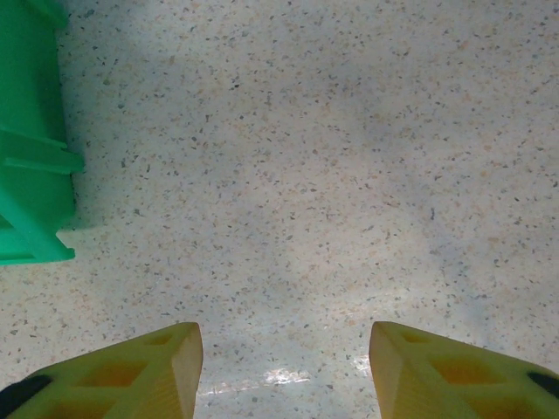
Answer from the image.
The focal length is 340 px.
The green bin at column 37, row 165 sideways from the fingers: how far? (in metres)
It comes to 0.118 metres left.
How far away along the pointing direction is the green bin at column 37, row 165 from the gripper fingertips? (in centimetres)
Close to 8.7 centimetres.
